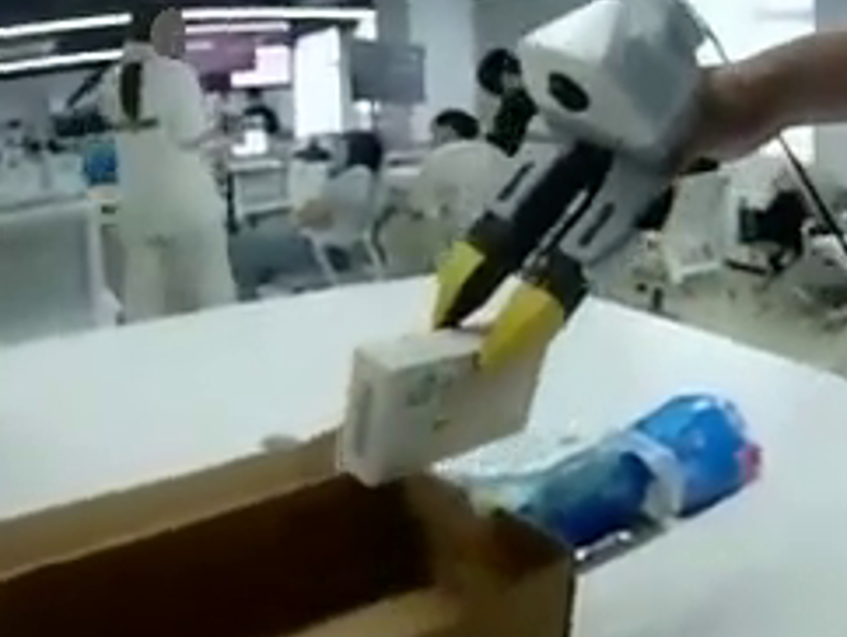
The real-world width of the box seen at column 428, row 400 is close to 6 cm.
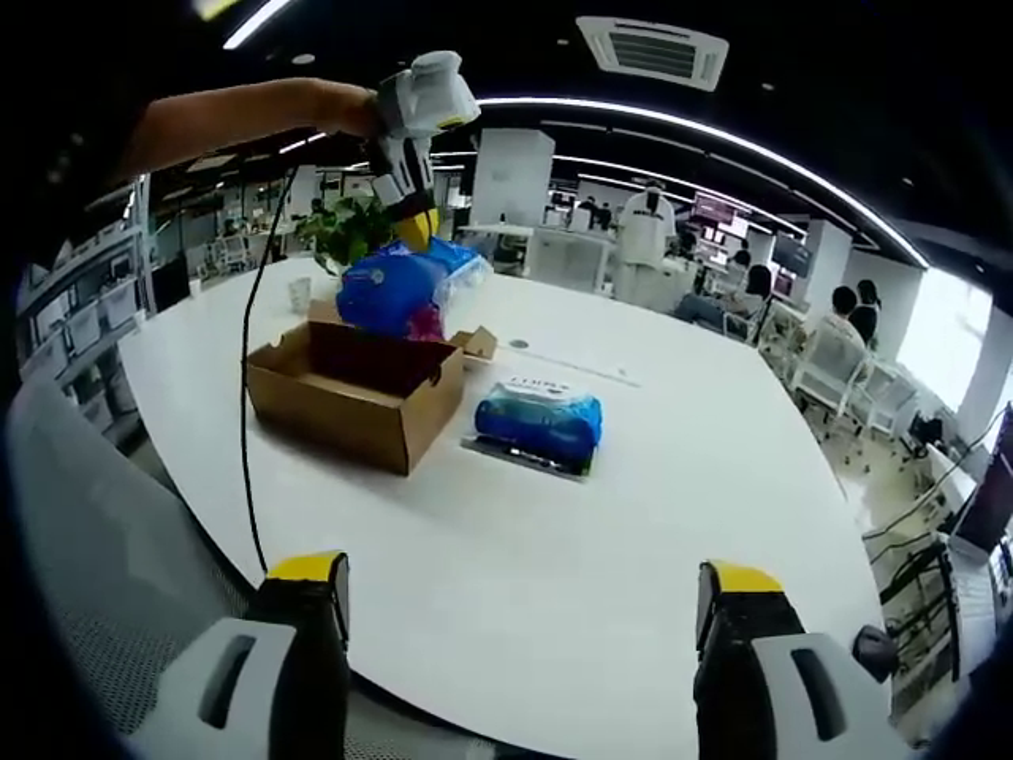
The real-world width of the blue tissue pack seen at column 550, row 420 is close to 9 cm.
